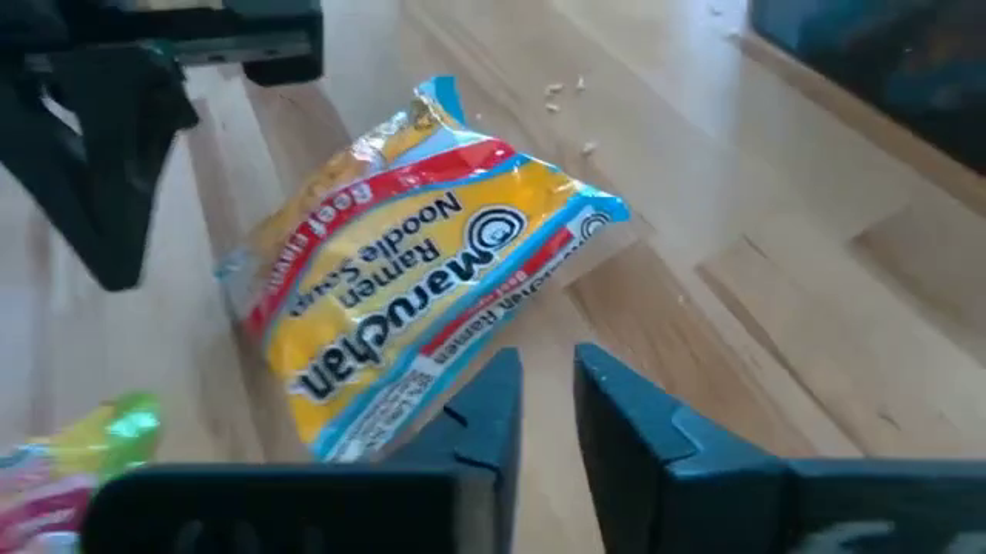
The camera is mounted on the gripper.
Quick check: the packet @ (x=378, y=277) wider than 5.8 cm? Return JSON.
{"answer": true}

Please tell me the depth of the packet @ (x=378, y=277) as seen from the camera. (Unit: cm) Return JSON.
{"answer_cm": 17.0}

